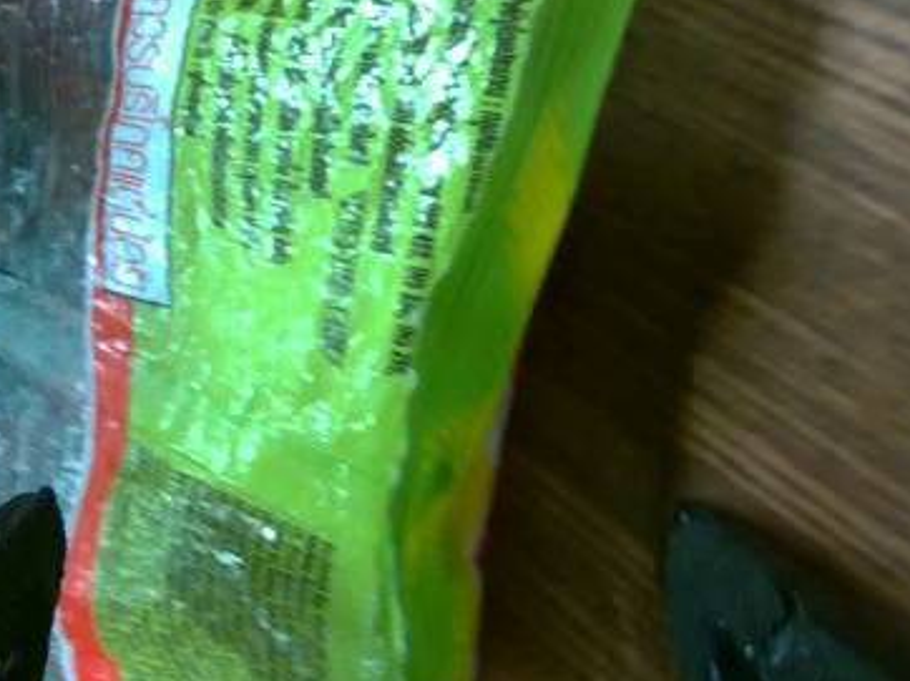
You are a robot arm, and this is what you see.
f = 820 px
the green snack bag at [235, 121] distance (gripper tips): 5 cm
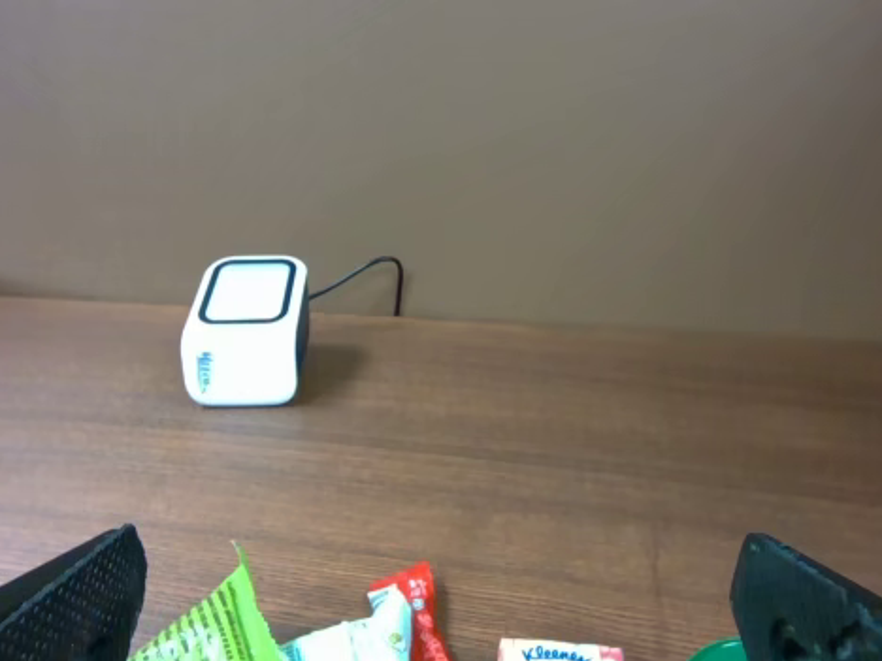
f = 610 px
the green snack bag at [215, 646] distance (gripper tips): 20 cm
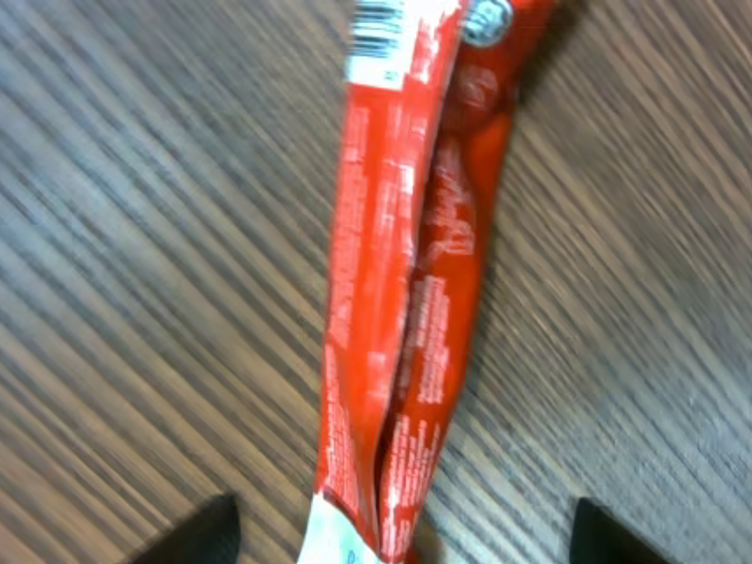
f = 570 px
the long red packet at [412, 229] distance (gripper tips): 5 cm
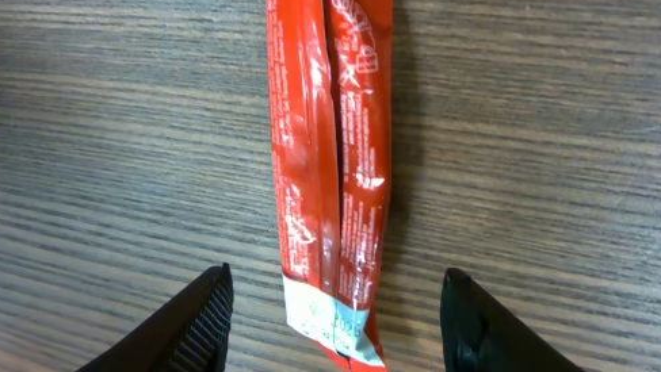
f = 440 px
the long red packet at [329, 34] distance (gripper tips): 5 cm
